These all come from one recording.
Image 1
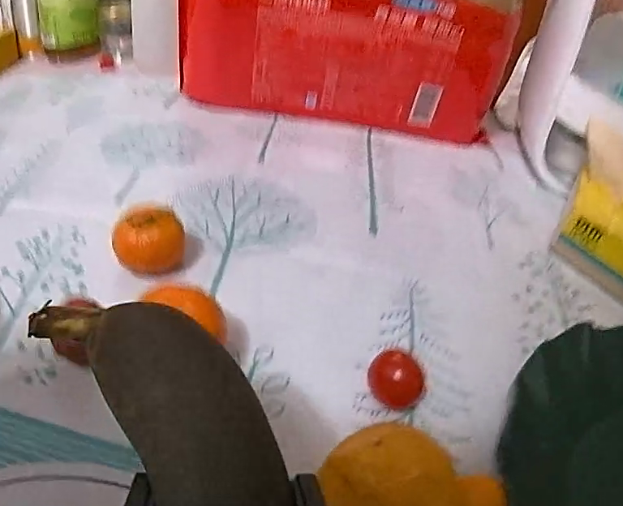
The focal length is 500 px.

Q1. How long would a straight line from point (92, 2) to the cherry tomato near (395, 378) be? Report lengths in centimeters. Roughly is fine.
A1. Around 52 cm.

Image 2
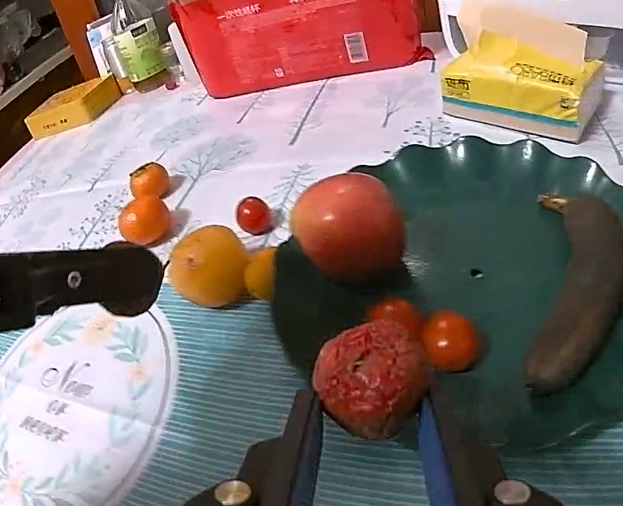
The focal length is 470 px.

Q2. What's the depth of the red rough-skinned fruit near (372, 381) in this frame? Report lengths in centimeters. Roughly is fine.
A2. Around 10 cm.

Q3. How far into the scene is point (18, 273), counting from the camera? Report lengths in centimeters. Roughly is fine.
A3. Around 10 cm.

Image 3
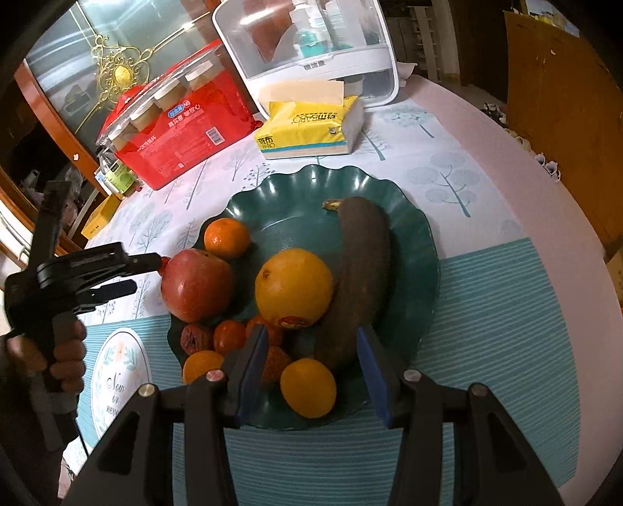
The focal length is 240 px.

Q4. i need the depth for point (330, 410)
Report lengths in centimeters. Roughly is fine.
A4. Around 12 cm.

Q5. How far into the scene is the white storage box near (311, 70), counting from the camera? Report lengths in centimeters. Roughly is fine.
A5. Around 26 cm.

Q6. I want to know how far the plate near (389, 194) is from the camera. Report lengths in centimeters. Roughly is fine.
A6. Around 19 cm.

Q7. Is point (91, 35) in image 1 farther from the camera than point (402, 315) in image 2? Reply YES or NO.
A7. YES.

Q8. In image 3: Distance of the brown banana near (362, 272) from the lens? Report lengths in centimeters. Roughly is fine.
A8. Around 15 cm.

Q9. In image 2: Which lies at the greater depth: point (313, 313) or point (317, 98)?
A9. Point (317, 98).

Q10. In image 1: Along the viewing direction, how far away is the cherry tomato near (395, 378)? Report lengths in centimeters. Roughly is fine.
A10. Around 21 cm.

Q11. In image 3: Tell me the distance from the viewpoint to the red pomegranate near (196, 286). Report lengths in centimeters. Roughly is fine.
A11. Around 16 cm.

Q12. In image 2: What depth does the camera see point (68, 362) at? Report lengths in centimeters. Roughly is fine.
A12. Around 31 cm.

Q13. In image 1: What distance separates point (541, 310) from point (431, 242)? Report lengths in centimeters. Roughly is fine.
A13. Around 9 cm.

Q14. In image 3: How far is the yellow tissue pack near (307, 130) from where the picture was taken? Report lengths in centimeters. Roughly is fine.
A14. Around 26 cm.

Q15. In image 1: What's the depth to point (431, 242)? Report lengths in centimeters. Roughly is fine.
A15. Around 33 cm.

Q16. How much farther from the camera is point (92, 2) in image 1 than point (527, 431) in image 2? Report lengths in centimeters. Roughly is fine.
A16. 31 cm.

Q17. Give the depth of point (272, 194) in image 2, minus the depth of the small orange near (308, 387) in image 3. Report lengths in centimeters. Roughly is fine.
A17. 27 cm.

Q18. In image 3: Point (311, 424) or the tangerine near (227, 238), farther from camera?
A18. The tangerine near (227, 238).

